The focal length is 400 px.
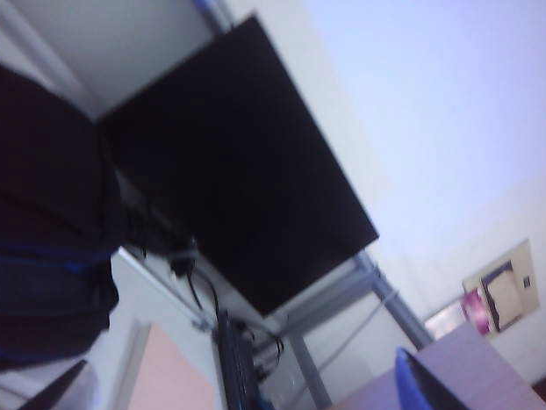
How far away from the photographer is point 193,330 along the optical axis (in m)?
0.723

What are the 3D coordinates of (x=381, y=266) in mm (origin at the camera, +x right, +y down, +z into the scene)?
(295, 167, 1077)

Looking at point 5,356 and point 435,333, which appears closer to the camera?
point 5,356

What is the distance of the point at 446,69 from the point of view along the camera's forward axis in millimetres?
843

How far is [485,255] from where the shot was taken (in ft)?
3.874

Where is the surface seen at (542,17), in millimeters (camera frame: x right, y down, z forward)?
(585, -409, 851)

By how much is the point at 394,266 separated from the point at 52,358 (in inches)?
36.82

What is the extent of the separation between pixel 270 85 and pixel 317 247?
1.131 feet

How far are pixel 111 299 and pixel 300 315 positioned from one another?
0.733 meters

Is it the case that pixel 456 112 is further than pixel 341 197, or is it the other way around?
pixel 456 112

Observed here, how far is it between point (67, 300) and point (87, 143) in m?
0.167

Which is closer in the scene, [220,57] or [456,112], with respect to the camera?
[220,57]

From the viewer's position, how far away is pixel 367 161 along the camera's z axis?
899 millimetres

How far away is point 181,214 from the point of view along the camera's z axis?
700 mm

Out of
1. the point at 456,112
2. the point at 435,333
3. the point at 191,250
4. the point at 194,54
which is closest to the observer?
the point at 194,54

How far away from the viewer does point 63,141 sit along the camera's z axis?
1.309 feet

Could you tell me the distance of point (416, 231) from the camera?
1053 millimetres

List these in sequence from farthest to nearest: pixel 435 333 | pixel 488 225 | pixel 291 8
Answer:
pixel 435 333 > pixel 488 225 > pixel 291 8

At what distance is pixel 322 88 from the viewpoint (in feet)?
2.570

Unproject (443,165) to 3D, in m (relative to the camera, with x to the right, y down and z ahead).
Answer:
(0.417, -0.097, 0.967)

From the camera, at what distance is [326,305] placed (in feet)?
3.402

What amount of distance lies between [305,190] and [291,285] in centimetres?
22.6

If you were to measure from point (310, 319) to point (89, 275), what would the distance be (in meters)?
0.719
